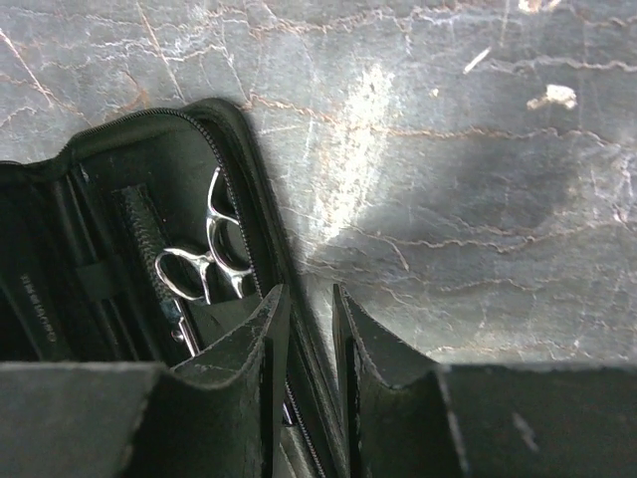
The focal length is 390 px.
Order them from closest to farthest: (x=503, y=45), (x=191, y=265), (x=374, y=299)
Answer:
(x=503, y=45) → (x=374, y=299) → (x=191, y=265)

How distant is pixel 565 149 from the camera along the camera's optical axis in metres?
0.104

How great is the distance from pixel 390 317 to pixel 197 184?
9.2 cm

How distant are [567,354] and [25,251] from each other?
203 millimetres

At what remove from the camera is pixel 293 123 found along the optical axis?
13.5 centimetres

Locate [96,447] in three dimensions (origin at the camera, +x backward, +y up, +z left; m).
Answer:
(-0.031, -0.017, 0.018)

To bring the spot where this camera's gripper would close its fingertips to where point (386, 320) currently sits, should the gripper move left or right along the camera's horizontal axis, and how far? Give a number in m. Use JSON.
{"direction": "right", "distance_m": 0.028}

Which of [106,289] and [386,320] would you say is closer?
[386,320]

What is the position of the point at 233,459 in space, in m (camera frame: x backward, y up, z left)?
(-0.066, -0.037, 0.014)

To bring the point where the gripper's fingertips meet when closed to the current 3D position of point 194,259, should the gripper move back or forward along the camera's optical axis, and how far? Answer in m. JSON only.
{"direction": "forward", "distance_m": 0.019}

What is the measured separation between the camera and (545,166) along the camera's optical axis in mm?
107

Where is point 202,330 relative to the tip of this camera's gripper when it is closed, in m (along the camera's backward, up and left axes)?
(-0.041, -0.023, 0.054)

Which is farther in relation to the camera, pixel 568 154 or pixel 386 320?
pixel 386 320

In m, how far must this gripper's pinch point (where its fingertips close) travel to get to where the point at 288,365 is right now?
0.039

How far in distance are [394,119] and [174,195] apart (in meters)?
0.097

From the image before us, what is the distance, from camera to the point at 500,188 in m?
0.114

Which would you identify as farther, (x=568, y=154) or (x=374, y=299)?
(x=374, y=299)

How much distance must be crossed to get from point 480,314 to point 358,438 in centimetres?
6.0

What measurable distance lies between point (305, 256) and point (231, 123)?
5.6 cm

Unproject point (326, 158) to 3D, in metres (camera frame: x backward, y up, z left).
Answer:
(-0.135, 0.028, -0.004)

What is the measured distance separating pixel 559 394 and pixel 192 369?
6.2 centimetres

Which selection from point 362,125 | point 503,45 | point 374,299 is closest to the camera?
point 503,45

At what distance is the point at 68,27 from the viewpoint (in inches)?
6.45

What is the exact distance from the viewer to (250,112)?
0.141 metres

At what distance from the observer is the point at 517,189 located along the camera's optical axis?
0.112 m

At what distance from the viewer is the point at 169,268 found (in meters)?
0.177

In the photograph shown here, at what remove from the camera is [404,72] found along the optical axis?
0.374 feet
